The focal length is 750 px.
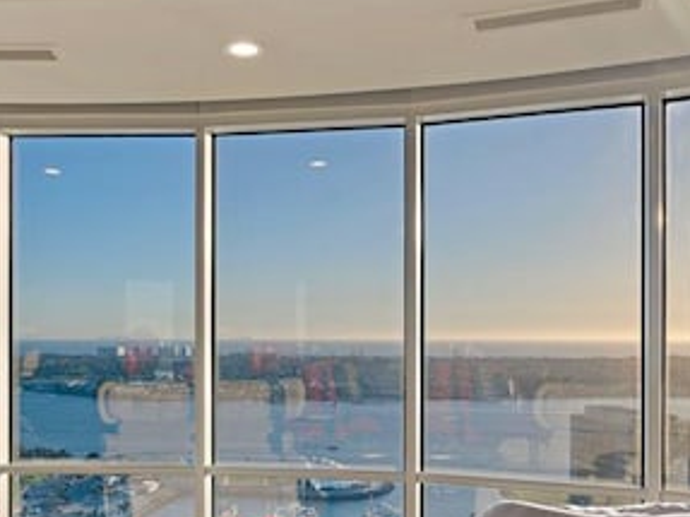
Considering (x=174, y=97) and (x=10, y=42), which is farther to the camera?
(x=174, y=97)

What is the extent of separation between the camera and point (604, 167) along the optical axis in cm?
380

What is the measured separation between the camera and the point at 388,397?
3978 mm

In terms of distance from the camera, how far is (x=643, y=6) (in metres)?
2.81

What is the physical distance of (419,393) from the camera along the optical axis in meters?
3.92

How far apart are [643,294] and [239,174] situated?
2.17 m

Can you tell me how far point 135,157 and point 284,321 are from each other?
127 cm

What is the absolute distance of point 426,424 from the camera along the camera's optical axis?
12.9ft

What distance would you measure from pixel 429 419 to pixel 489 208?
1139mm

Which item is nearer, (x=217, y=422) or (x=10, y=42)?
(x=10, y=42)

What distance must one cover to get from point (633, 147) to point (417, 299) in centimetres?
125

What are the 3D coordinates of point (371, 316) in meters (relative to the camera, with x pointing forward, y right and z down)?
(4.04, 0.13, 0.32)

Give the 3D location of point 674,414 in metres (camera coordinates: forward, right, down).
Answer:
(3.55, 1.52, 0.74)

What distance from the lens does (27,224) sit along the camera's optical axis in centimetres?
419

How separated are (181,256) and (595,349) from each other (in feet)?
7.27

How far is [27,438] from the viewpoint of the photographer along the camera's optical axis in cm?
407

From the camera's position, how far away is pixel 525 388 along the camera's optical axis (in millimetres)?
3794

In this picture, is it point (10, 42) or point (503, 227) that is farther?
point (503, 227)

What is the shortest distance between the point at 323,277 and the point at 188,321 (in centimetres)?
78

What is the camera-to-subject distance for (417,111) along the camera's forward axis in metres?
3.95

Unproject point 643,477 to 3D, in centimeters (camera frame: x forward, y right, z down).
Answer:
(355, 140, 104)
